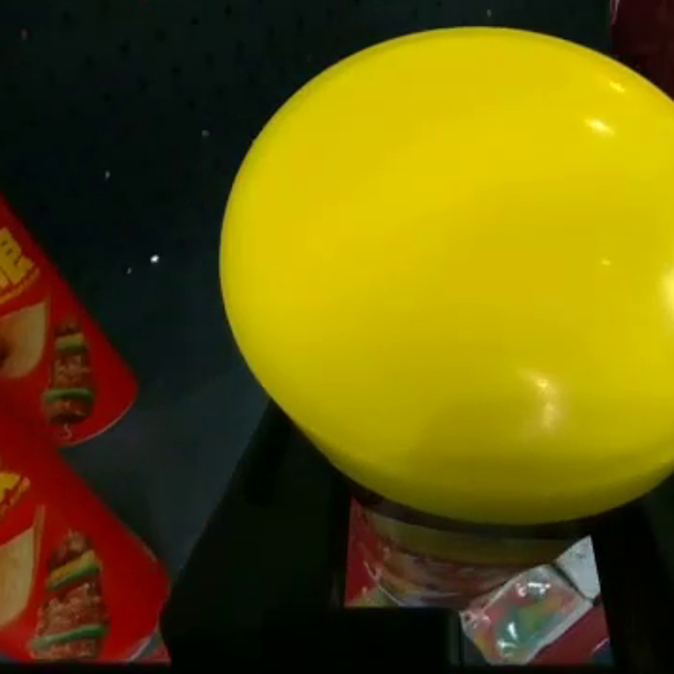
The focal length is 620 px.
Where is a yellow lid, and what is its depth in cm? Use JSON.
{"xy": [491, 278], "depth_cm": 6.9}
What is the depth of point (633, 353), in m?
0.067
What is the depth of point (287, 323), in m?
0.070
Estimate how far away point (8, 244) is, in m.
0.298
